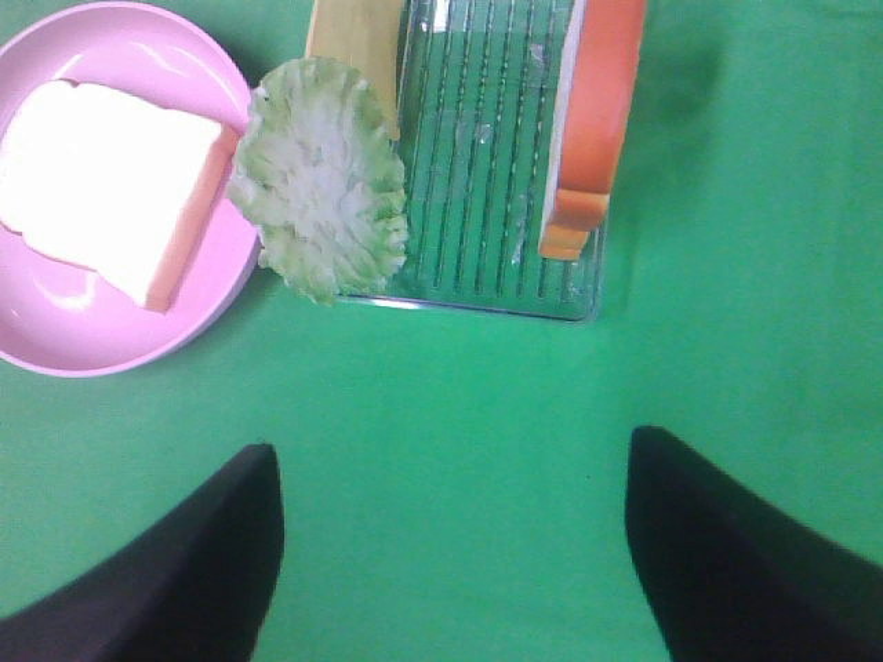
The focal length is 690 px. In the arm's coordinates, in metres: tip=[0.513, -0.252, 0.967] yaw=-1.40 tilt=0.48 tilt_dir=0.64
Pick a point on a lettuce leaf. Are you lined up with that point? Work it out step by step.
Lettuce leaf: at (320, 178)
Where the gripper would land: (535, 397)
Offset right in the image ≈ -0.089 m
Offset up in the image ≈ 0.098 m
Image right, in the arm's axes = (cos(yaw), sin(yaw)) = (cos(-1.40), sin(-1.40)) = (0.170, -0.985)
Image up, in the arm's axes = (-sin(yaw), cos(yaw)) = (0.985, 0.170)
Move = offset right × image right + offset up × image up = -0.089 × (0.170, -0.985) + 0.098 × (0.985, 0.170) = (0.081, 0.104) m
Goal = tip + move = (0.513, -0.252) + (0.081, 0.104) = (0.594, -0.148) m
Length of the move = √(0.081² + 0.104²) = 0.132 m
Lined up (within 0.02 m)? 0.132 ≥ 0.02, so no
